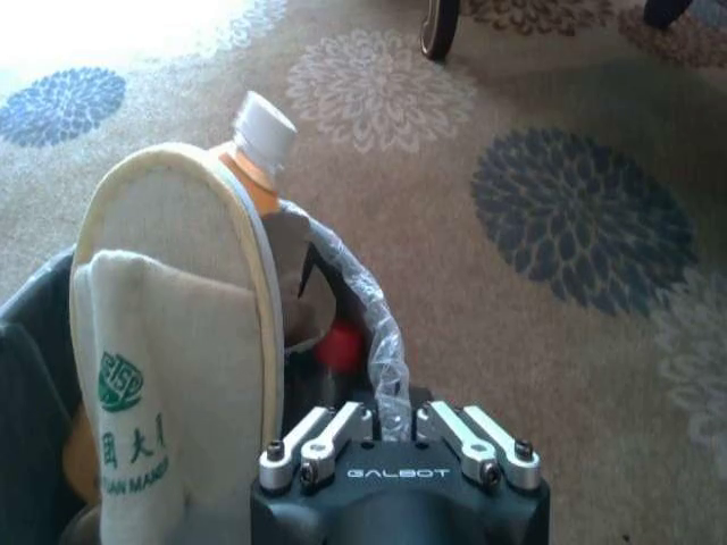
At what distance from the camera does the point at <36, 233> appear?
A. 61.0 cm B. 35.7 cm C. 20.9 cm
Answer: A. 61.0 cm
